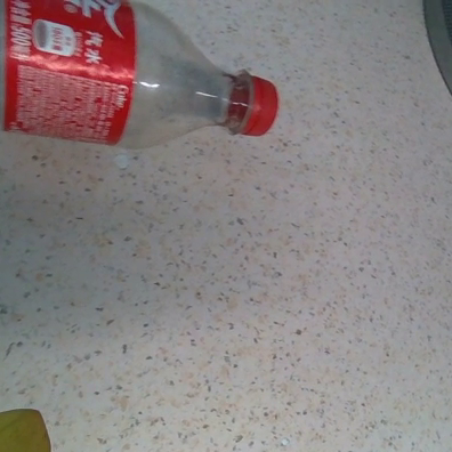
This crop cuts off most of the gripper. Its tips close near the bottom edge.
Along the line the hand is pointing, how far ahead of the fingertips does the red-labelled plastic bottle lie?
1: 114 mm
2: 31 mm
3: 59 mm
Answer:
1
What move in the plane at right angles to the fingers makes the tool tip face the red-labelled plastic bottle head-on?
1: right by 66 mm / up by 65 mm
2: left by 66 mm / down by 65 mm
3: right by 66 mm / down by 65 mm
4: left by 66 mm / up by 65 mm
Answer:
4
